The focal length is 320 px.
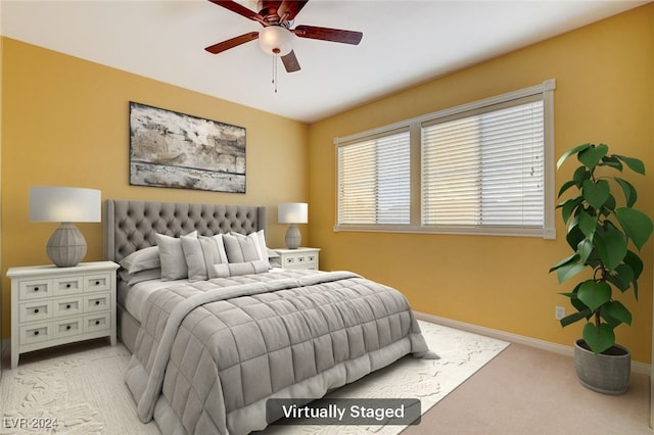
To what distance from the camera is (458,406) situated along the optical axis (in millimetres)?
2023

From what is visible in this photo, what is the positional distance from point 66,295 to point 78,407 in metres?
1.12

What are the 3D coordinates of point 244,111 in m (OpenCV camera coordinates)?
(-1.14, -1.47, 4.48)

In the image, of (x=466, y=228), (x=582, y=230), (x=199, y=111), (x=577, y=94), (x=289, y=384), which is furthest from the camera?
(x=199, y=111)

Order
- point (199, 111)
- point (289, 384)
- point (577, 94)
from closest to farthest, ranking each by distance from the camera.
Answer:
point (289, 384)
point (577, 94)
point (199, 111)

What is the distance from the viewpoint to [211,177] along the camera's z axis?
162 inches

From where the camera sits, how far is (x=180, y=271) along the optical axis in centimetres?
299

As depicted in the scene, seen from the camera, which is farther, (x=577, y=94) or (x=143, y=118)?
(x=143, y=118)

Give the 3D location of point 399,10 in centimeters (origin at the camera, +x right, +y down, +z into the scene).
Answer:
(55, -159, 248)

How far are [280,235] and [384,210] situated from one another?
1672 millimetres

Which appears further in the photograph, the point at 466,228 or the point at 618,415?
the point at 466,228

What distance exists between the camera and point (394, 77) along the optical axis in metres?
3.65

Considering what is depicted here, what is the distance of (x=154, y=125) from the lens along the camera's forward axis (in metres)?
3.65

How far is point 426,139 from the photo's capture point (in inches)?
149

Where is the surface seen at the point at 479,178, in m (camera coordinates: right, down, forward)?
(1.58, -0.41, 3.35)

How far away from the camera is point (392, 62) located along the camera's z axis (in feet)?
10.9

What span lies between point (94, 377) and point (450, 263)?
333cm

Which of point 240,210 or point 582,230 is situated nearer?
point 582,230

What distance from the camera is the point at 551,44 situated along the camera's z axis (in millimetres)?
2891

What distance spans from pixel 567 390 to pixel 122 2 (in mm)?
4201

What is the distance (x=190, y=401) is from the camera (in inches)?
62.7

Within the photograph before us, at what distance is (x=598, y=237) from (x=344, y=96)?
10.1 ft

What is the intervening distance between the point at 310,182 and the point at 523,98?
316cm
